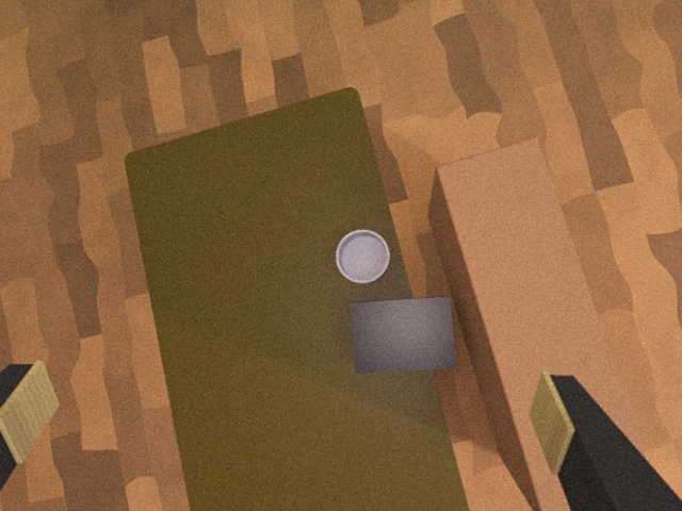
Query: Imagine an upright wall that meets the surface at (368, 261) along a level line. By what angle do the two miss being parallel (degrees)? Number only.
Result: 90
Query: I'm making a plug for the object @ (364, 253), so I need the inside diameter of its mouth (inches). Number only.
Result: 1.7
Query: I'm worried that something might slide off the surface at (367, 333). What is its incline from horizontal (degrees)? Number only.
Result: 0
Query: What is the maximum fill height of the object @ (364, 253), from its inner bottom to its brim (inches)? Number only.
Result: 0.9
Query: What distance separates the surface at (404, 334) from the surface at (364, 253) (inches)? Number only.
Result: 3.8
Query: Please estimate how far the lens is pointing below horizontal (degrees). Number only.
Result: 80
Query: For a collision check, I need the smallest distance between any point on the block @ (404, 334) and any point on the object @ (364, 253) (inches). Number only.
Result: 0.6
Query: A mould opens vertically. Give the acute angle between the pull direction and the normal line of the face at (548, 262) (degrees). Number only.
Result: 0
